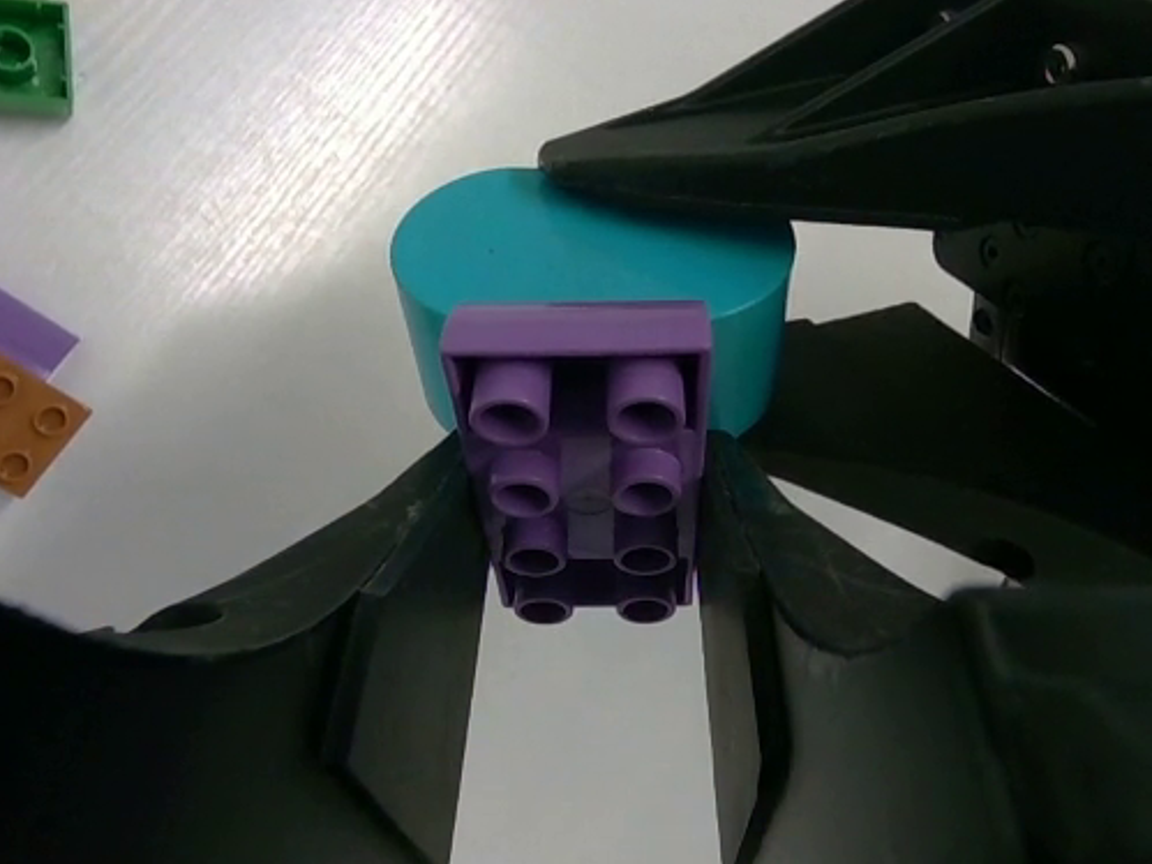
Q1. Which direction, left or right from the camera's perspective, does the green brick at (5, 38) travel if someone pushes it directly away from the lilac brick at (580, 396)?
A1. Left.

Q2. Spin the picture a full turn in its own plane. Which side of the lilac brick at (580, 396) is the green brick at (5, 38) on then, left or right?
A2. Left.

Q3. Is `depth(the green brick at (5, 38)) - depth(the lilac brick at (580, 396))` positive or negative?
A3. Positive.

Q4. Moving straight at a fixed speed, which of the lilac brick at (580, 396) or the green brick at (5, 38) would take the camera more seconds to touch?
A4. The green brick.

